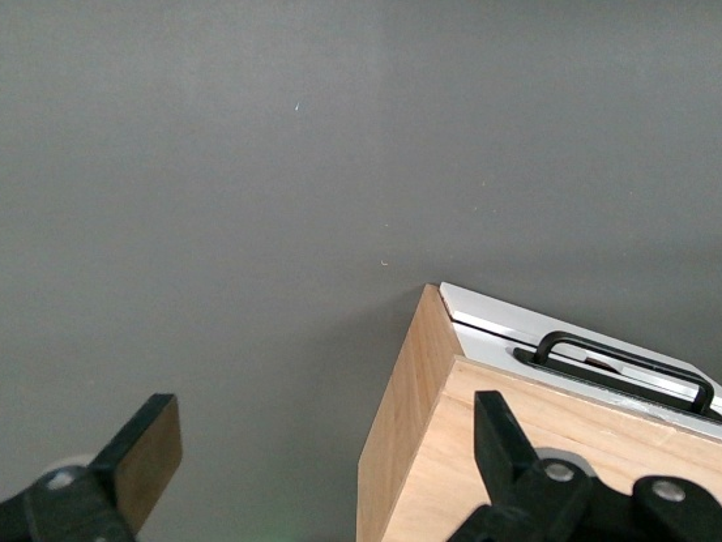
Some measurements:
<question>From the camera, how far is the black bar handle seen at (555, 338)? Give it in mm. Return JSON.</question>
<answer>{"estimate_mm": 443}</answer>
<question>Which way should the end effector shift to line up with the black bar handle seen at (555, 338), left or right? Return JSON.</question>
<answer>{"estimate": "right"}</answer>
